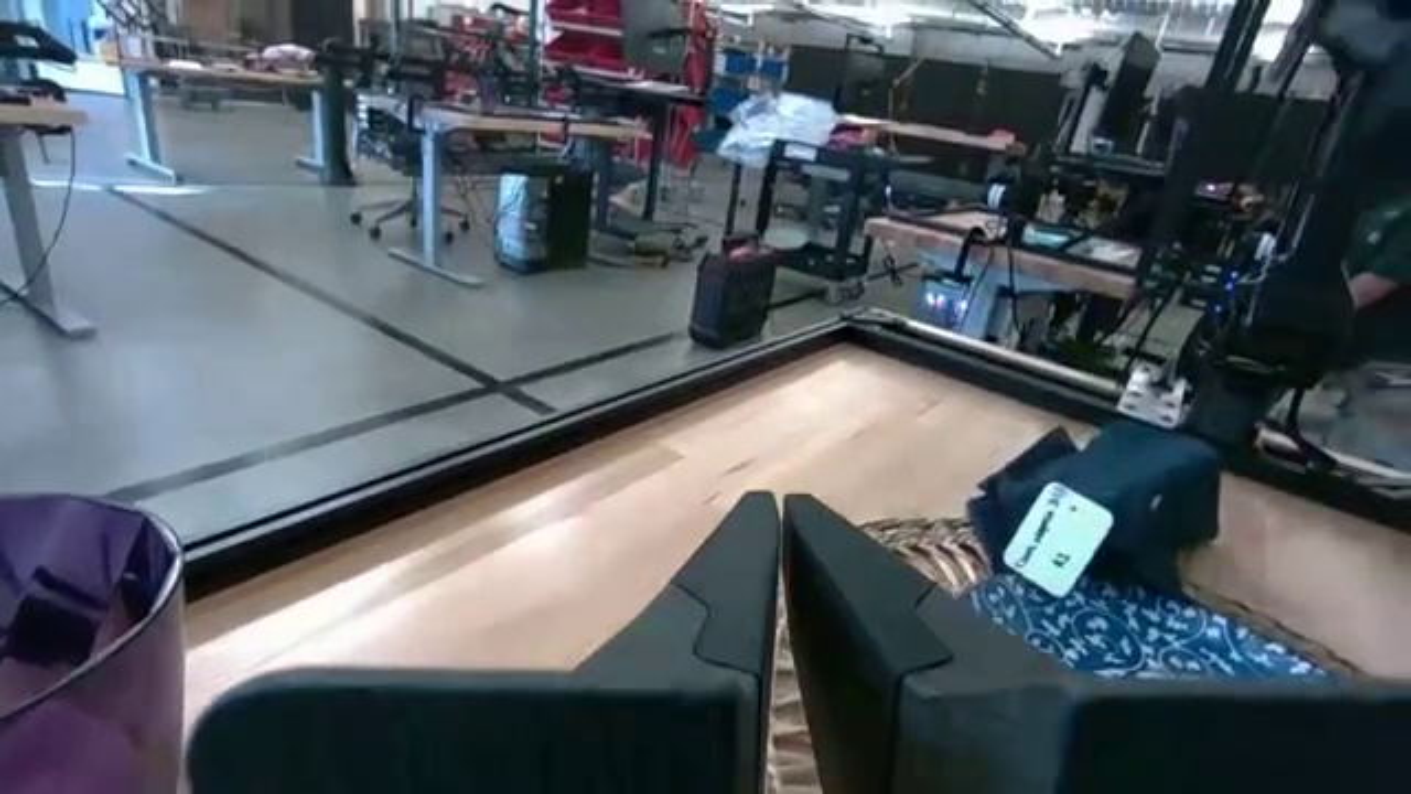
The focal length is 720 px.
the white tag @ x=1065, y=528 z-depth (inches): 14.8
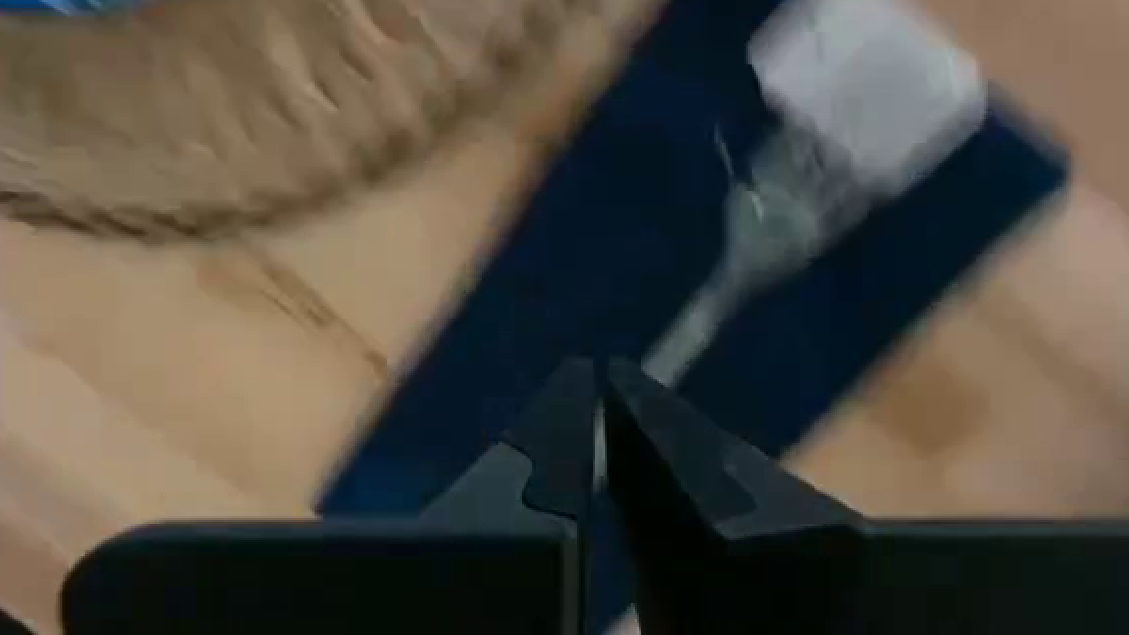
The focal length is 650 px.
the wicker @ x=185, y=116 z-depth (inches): 8.2
